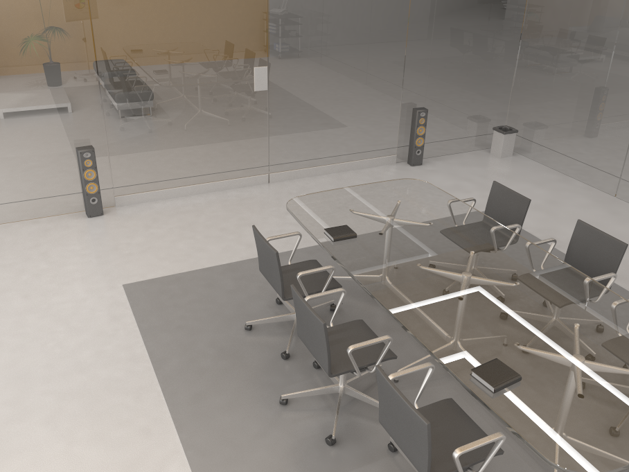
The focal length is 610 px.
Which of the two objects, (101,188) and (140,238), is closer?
(140,238)

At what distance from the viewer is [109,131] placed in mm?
5980

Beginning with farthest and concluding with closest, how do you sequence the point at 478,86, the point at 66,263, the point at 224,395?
the point at 478,86 → the point at 66,263 → the point at 224,395

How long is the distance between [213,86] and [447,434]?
14.4 ft

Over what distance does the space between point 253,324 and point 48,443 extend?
1601 millimetres

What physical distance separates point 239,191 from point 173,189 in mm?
718

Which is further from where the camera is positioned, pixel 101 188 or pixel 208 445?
pixel 101 188

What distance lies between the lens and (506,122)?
27.0 ft

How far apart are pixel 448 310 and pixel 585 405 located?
35.1 inches

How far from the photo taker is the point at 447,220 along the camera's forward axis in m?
4.58

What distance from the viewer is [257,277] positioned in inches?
203

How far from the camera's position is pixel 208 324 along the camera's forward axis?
4547 millimetres

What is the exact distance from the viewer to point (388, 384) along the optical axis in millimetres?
2852

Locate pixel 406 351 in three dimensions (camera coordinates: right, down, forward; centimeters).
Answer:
(65, 81, 433)

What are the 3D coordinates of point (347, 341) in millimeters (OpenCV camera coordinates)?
(198, 635, 3720)

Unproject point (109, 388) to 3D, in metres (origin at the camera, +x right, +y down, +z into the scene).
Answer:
(-1.31, 0.97, 3.92)

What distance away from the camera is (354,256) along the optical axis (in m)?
4.04

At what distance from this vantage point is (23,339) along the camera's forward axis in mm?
4335

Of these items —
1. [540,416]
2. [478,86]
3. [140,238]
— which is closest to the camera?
[540,416]

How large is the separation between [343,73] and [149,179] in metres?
2.44

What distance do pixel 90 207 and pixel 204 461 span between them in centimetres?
344

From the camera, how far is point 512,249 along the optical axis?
419cm
